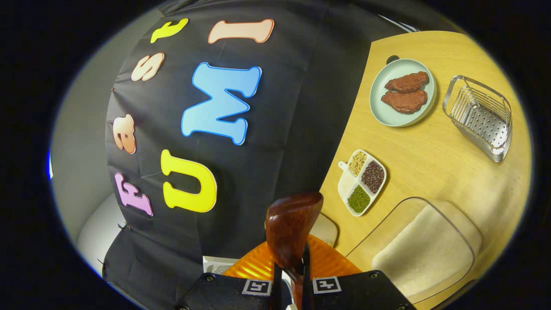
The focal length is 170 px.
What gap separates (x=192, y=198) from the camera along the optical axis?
0.714 m

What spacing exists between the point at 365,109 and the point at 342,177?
0.801 feet

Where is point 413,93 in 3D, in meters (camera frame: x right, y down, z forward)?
(0.263, -0.146, 0.209)

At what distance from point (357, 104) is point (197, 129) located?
61.6 cm

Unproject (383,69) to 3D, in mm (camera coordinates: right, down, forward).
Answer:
(259, -252, 283)

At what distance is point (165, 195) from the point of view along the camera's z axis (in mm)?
715

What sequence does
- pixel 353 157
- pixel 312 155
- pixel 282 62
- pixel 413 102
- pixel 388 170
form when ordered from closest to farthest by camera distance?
pixel 413 102 → pixel 388 170 → pixel 353 157 → pixel 282 62 → pixel 312 155

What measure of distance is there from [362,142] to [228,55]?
0.608m

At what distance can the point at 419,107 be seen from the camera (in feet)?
0.662

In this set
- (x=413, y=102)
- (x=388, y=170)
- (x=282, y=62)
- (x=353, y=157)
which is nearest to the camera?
(x=413, y=102)

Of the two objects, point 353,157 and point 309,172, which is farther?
point 309,172

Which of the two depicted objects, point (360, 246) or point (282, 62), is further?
point (282, 62)

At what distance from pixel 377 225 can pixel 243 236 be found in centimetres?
72.0

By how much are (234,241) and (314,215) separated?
89.5 cm

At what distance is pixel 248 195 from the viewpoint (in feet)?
2.351

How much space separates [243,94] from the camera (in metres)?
0.580

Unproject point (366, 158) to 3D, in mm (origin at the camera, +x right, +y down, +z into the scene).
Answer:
(226, 7, 360)

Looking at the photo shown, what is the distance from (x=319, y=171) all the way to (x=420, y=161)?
0.479 m

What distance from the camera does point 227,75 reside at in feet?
1.802

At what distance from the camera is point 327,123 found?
23.59 inches

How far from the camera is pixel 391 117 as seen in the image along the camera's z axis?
11.34 inches

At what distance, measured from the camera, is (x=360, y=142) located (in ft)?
1.394
